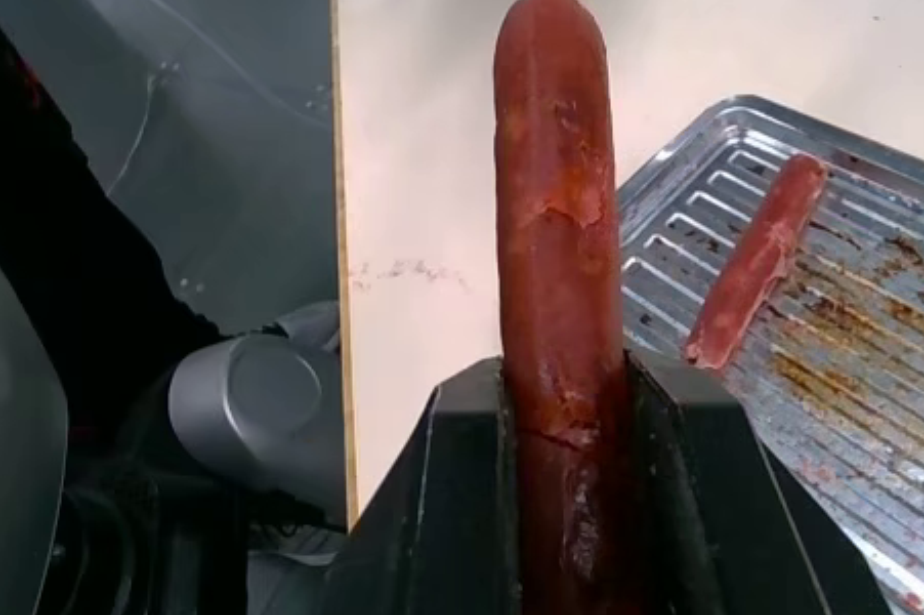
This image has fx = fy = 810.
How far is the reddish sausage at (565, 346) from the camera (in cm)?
9.1
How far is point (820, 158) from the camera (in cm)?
28.4
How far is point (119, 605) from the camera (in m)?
0.328
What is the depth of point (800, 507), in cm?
6.7
